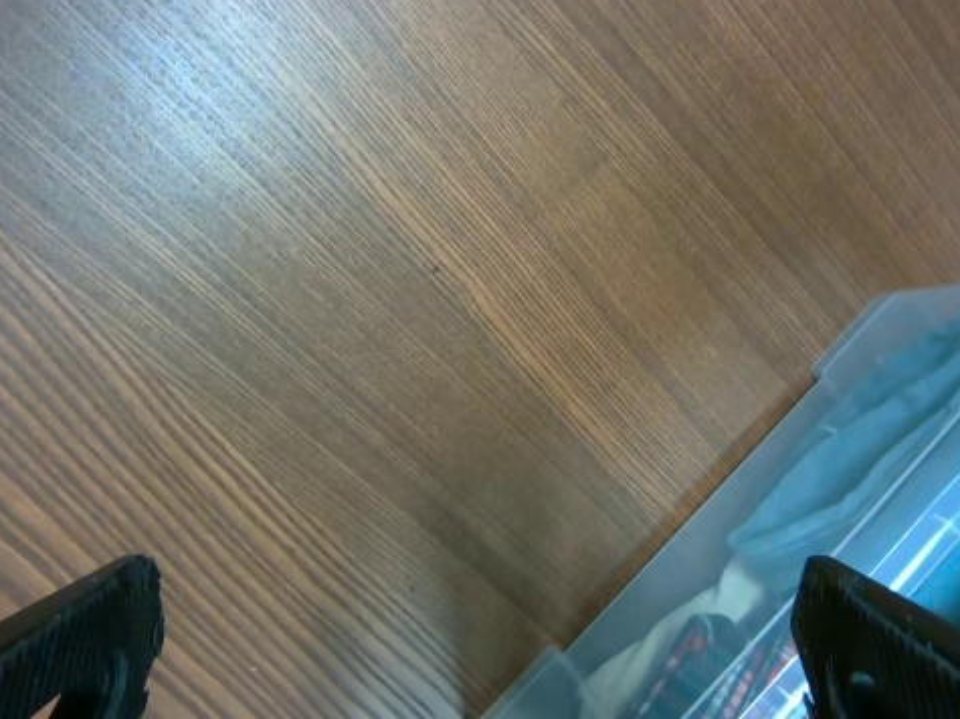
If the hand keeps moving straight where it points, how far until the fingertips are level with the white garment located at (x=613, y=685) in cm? 14.1cm
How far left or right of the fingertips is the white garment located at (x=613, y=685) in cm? right by 6.3cm
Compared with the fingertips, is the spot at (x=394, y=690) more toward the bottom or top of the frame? bottom
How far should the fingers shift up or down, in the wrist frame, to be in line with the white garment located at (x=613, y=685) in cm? down by 20.7cm
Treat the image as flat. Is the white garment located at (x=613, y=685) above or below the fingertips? below
